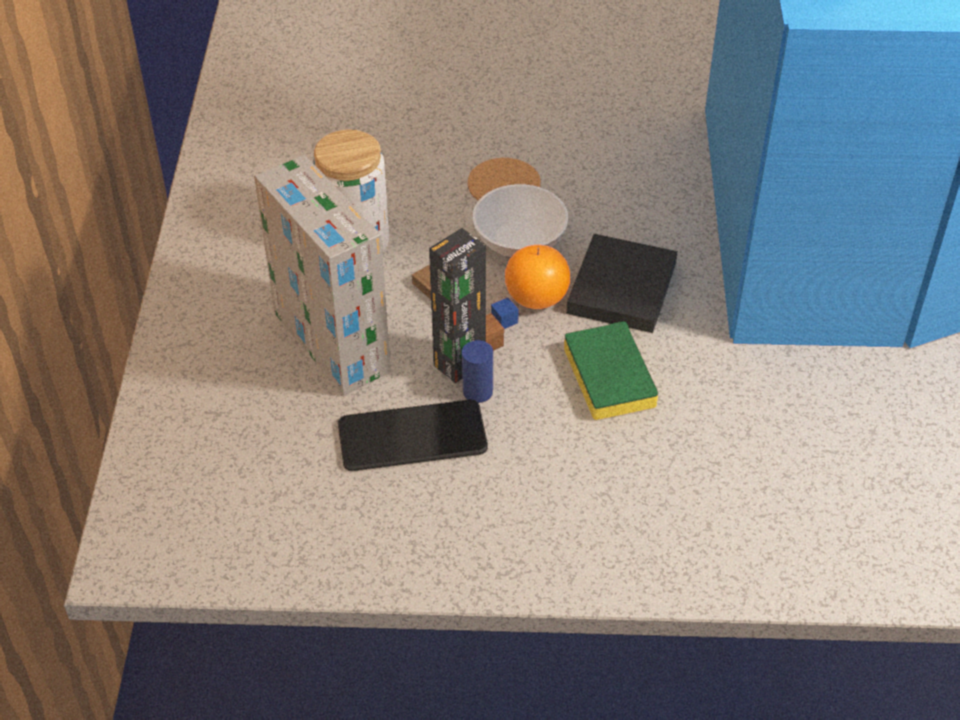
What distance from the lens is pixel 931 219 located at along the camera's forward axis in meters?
1.581

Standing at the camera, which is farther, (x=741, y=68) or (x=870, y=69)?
(x=741, y=68)

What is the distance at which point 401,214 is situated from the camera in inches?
74.02

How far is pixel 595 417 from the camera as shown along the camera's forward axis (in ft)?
5.410

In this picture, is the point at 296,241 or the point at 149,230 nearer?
the point at 296,241

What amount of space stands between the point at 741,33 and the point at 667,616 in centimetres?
66.1

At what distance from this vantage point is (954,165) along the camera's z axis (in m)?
1.526

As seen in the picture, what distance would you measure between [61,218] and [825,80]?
100.2 centimetres

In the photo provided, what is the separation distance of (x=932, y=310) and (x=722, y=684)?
2.697ft

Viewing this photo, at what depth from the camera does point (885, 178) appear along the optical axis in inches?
60.69

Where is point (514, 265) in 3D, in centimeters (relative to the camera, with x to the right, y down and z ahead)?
(4.0, -10.8, 173.3)

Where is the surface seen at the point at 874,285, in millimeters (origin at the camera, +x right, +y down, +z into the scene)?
(432, -82, 1654)

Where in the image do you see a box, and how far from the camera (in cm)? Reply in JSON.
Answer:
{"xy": [457, 299], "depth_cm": 159.6}

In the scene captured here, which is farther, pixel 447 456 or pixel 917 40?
pixel 447 456

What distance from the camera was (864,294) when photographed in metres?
1.665

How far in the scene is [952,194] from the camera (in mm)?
1556

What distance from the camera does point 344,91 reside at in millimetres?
2046

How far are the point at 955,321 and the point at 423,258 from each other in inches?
24.54

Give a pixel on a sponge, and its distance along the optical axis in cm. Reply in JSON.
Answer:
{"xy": [610, 370], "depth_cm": 166.9}
